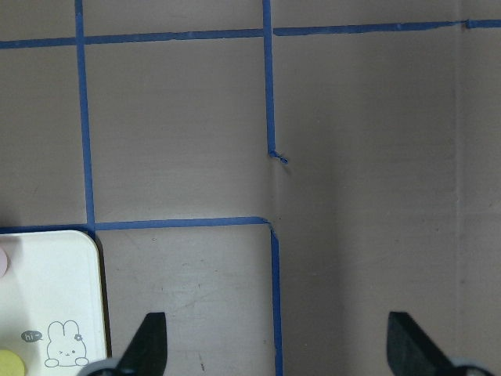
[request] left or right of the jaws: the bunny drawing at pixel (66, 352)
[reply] left
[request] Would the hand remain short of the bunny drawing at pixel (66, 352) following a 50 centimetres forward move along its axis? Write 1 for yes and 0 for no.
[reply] 0
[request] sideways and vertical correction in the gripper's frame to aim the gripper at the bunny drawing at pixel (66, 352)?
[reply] 26.4 centimetres to the left, then 19.6 centimetres down
